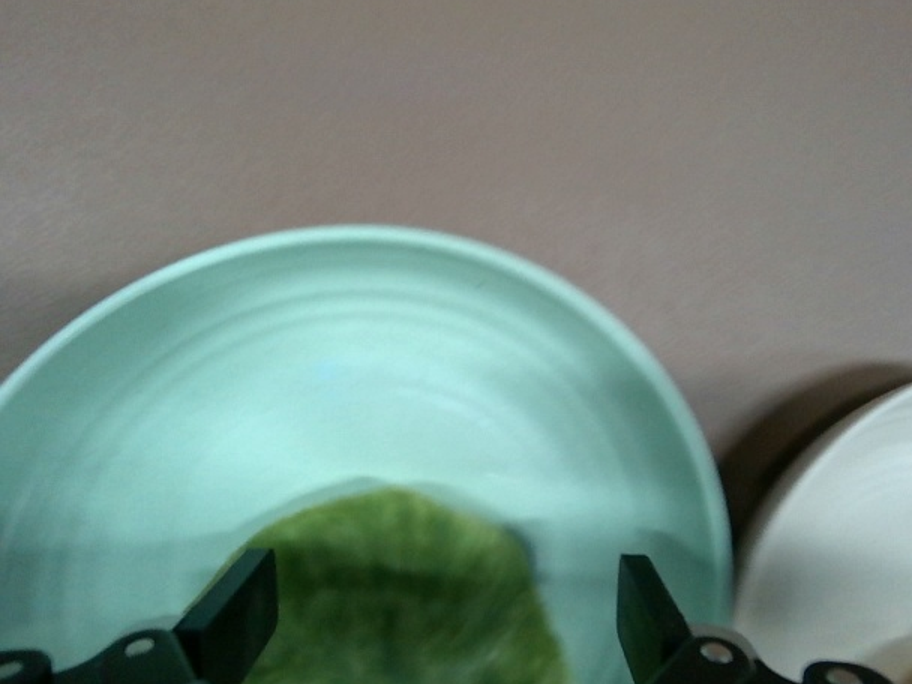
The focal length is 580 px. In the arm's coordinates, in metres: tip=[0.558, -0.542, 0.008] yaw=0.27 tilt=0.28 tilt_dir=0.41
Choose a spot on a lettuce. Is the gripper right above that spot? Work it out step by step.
Lettuce: at (392, 602)
Spot straight below the gripper: (448, 581)
Offset right in the image ≈ -0.016 m
Offset up in the image ≈ -0.004 m
Image right, in the arm's axes = (cos(yaw), sin(yaw)) = (cos(0.27), sin(0.27)) = (0.964, 0.267)
Image up, in the arm's axes = (-sin(yaw), cos(yaw)) = (-0.267, 0.964)
Move = offset right × image right + offset up × image up = -0.016 × (0.964, 0.267) + (-0.004) × (-0.267, 0.964) = (-0.014, -0.008) m
Target = tip + move = (0.558, -0.542) + (-0.014, -0.008) = (0.544, -0.550) m
Length of the move = √((-0.014)² + (-0.008)²) = 0.016 m
Lined up (within 0.02 m)? 0.016 < 0.02, so yes
